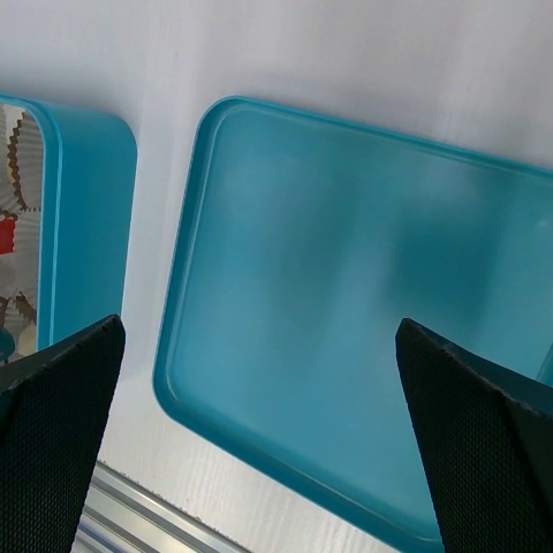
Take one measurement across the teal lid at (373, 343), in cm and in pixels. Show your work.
True span ≈ 18.9 cm
Endpoints: (332, 512), (423, 139)
Apparent span = √((423 − 332)² + (512 − 139)²) = 384 px
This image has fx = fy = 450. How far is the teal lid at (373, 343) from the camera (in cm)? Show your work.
Depth = focal length × true span ÷ apparent span = 450 × 18.9 ÷ 384 = 22.1 cm
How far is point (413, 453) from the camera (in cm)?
21.7
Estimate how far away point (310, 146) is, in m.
0.211
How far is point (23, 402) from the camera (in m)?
0.089
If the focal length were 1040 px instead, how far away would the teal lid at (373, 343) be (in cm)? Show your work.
Depth = focal length × true span ÷ apparent span = 1040 × 18.9 ÷ 384 = 51.2 cm
